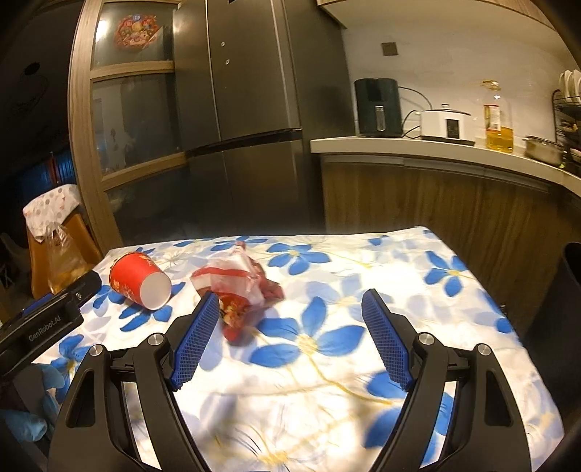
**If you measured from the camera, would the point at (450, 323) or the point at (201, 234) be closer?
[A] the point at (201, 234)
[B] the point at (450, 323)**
B

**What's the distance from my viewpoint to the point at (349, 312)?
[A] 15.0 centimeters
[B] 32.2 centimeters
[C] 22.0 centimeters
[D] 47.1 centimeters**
C

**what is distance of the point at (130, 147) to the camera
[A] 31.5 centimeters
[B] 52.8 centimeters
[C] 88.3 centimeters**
C

